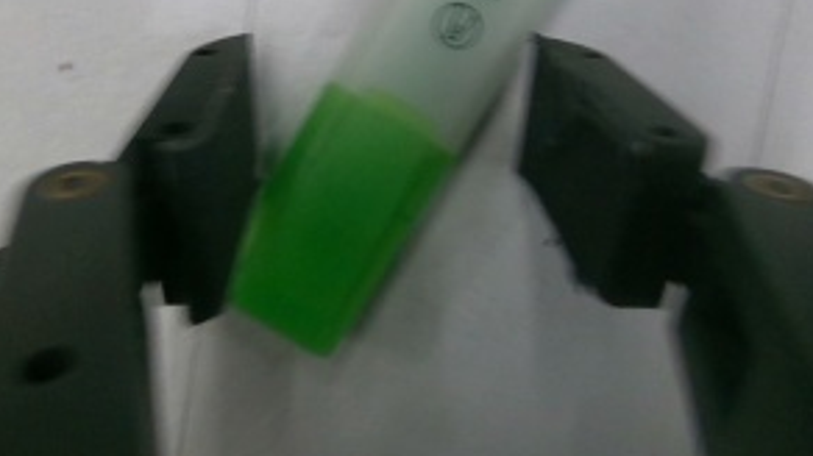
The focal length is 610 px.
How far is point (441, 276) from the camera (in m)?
0.108
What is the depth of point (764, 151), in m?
0.107
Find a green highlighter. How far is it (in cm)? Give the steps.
Pixel: (427, 68)
Opposite edges: (382, 12), (500, 86)
Apparent span = √((500 − 382)² + (86 − 12)²) = 139 px
Real span ≈ 2.2 cm
Depth = focal length × real span ÷ apparent span = 610 × 2.2 ÷ 139 = 9.7 cm
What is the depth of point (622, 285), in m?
0.078
